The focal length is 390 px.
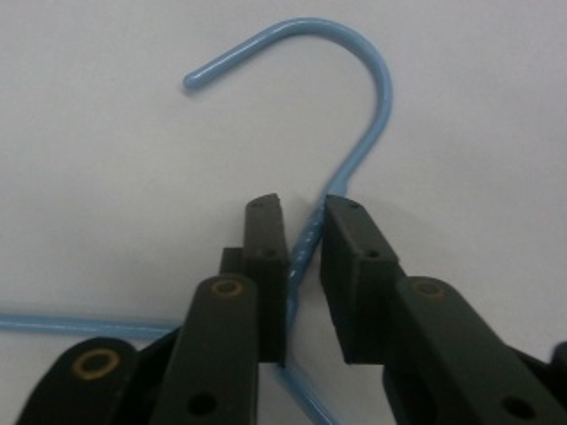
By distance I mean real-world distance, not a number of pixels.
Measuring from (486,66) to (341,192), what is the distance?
6.3 cm

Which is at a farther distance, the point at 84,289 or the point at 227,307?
the point at 84,289

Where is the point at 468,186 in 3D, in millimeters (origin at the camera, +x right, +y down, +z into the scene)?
(55, -8, 118)

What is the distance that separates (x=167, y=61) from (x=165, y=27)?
0.47 inches

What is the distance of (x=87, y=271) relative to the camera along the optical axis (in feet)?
0.356

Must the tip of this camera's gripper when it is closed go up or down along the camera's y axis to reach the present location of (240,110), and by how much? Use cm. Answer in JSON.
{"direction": "up", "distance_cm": 3.8}

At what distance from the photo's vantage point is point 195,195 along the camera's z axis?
0.114 metres

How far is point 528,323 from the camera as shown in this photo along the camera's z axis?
0.112 meters

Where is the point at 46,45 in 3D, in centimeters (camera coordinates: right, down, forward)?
(-7.6, -5.4, 11.9)

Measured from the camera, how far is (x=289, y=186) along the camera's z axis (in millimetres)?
116

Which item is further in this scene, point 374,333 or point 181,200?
point 181,200

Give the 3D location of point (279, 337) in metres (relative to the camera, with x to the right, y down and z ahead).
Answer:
(-0.001, 0.024, 0.073)

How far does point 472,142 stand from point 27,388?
14.8 cm

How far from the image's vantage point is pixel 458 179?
119mm

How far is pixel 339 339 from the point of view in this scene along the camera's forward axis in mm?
82

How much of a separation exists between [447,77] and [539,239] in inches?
2.23

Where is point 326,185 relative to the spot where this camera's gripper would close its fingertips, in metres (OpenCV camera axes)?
(0.010, -0.015, 0.004)

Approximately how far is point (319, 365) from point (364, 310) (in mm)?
41

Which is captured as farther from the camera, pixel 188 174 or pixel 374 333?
pixel 188 174

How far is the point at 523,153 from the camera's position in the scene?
121 mm

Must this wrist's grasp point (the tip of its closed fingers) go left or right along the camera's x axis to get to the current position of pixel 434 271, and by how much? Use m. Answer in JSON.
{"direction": "right", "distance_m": 0.040}

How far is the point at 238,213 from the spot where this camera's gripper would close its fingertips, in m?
0.018

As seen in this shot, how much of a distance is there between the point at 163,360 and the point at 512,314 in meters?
0.098

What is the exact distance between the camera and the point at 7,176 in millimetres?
112

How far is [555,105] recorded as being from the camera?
0.407 feet
